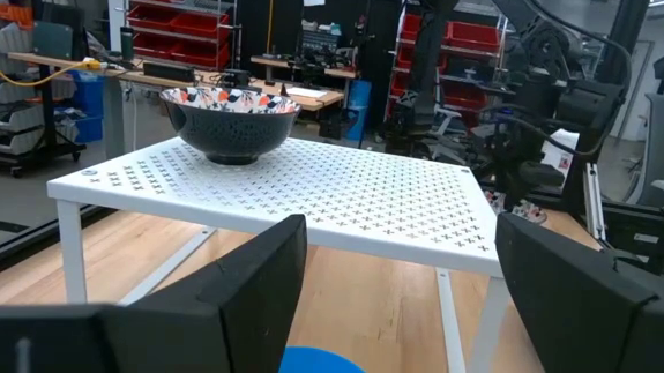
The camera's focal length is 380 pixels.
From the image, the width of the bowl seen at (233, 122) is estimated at 9.8 centimetres.
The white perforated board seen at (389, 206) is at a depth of 29.1 centimetres.
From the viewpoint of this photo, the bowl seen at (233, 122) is 29.1 centimetres away.
